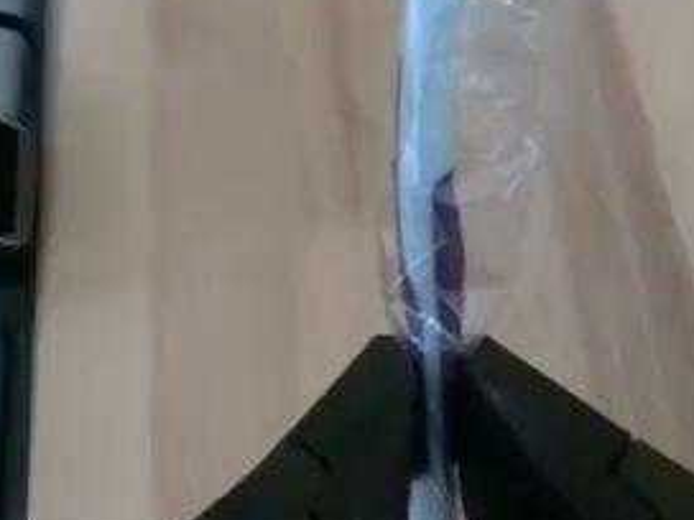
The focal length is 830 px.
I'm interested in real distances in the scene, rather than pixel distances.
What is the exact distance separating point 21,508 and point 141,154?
10.9cm

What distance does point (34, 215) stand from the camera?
26.2 centimetres

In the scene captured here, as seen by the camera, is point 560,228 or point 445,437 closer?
point 445,437

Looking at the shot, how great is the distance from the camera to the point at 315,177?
0.722 feet

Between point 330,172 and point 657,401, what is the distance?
9.9 cm

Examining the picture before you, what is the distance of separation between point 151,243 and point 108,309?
0.02 meters

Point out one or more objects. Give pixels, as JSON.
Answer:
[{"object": "wrapped pale toothbrush", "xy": [452, 70]}]

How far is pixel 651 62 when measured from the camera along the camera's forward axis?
185mm

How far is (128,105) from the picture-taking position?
0.26 meters

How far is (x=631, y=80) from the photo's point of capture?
0.609ft

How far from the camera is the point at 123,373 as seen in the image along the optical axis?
0.23 m

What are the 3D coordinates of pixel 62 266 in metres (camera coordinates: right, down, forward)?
(-0.088, 0.002, 0.256)

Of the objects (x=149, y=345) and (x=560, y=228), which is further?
(x=149, y=345)

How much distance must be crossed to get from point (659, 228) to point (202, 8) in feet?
0.52

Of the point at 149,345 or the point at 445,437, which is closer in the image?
the point at 445,437

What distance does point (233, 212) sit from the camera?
230 millimetres

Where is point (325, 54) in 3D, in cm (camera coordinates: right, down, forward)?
(-0.6, -5.8, 23.0)

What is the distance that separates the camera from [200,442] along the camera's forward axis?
21.4cm
